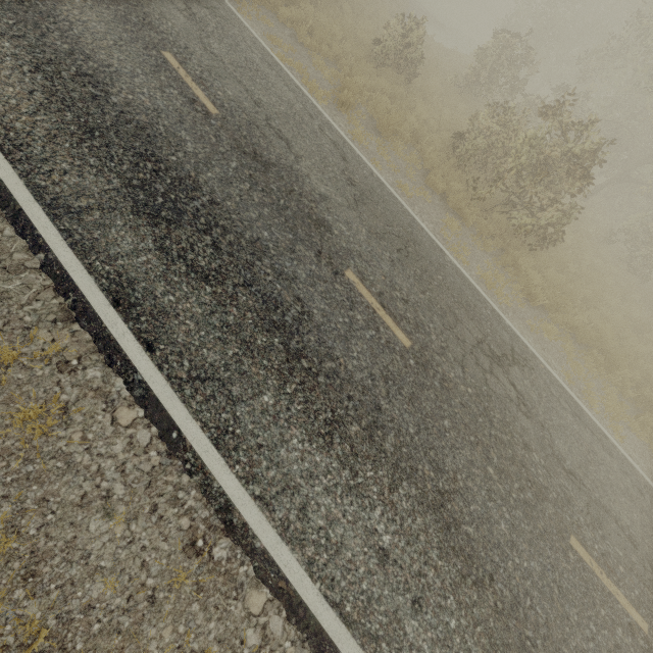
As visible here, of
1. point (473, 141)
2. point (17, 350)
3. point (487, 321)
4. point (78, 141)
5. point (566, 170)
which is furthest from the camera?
point (473, 141)

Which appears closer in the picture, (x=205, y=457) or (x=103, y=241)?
(x=205, y=457)

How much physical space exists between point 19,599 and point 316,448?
288 cm

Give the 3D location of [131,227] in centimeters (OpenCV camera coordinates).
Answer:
(-266, -136, 445)

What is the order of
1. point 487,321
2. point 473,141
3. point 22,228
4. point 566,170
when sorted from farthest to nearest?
point 473,141
point 566,170
point 487,321
point 22,228

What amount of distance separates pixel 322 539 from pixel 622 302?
16497mm

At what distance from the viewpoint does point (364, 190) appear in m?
7.80

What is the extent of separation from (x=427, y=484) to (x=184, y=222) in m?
5.19

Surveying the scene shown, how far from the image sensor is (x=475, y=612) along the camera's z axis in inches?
161

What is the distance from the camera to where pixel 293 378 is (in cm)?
448

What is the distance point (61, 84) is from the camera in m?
5.05

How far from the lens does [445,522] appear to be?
4.48 meters

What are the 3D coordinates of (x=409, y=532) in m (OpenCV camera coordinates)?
(1.07, 2.65, 4.20)

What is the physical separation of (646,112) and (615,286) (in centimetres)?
1280

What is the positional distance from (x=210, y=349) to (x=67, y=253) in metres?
2.04

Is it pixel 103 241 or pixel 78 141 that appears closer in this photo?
pixel 103 241

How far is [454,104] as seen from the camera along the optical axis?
15.2 meters

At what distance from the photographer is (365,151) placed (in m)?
9.27

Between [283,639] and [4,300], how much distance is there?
15.1ft

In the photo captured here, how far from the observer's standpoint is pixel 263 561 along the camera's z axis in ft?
11.3

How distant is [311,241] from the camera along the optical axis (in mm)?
5930

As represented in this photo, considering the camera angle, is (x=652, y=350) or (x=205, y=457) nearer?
(x=205, y=457)

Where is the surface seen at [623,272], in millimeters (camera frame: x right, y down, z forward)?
(13821, -2489, 15172)
